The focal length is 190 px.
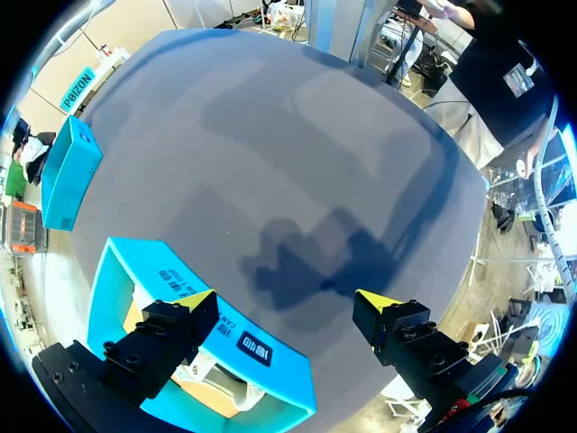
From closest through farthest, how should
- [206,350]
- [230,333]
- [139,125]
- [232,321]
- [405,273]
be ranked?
[206,350] < [230,333] < [232,321] < [405,273] < [139,125]

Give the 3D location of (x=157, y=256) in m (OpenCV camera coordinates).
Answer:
(-0.215, 0.059, 0.260)

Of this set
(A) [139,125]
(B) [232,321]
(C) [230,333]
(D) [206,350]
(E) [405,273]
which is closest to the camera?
(D) [206,350]

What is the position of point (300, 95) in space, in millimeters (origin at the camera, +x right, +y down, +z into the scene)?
(31, -280, 358)

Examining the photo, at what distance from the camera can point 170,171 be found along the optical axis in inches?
13.42

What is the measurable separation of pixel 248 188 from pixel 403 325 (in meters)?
0.311

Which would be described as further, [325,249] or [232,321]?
[325,249]

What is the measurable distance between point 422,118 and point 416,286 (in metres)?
0.411

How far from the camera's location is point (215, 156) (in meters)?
0.342

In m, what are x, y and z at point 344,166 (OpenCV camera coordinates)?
(0.108, -0.102, 0.334)

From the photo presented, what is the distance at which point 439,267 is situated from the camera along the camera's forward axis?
0.999 feet

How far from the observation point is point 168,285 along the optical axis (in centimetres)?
22.1

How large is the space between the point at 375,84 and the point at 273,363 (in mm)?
632

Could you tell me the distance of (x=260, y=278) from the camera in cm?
31.2

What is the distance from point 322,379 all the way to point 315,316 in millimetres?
155

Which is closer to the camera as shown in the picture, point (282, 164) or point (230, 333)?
point (230, 333)

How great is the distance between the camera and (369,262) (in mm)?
311

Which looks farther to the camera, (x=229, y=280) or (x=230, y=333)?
(x=229, y=280)

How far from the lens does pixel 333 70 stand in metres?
0.369

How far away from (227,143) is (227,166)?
0.051 meters

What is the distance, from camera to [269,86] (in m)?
0.364

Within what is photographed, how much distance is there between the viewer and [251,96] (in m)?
0.361

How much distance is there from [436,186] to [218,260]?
1.577 ft
